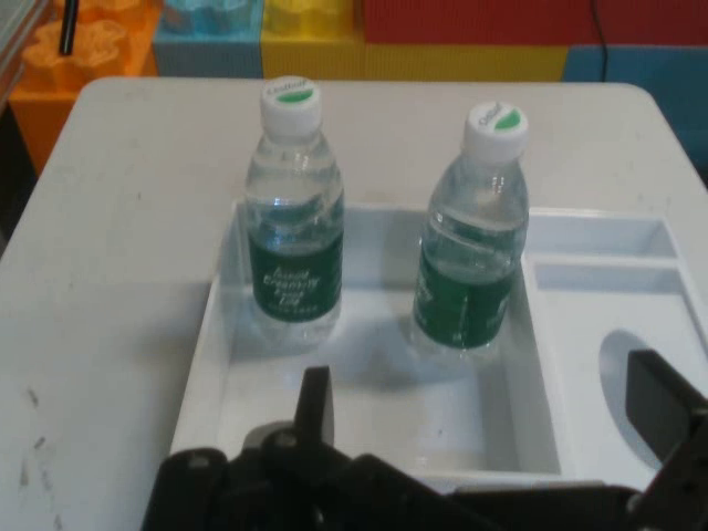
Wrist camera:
To grasp the bottle at pixel (472, 240), the gripper must open about 6 cm.
The distance from the camera to the bottle at pixel (472, 240) is 37 cm.
